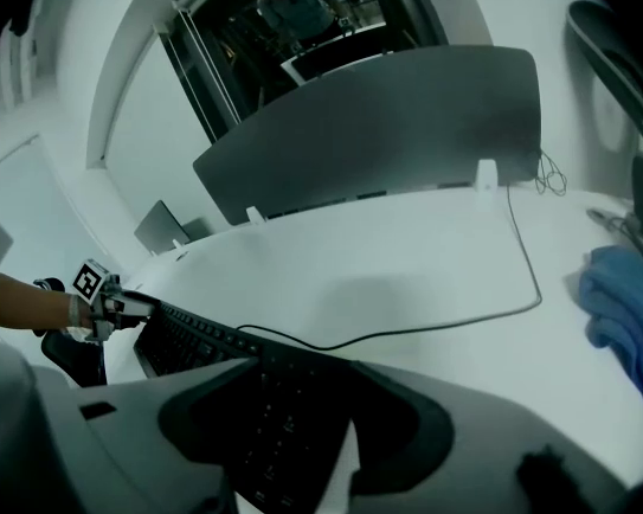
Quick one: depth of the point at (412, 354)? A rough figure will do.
128 millimetres
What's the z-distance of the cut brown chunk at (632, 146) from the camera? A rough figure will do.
I can't answer that: there isn't a cut brown chunk in the photo.
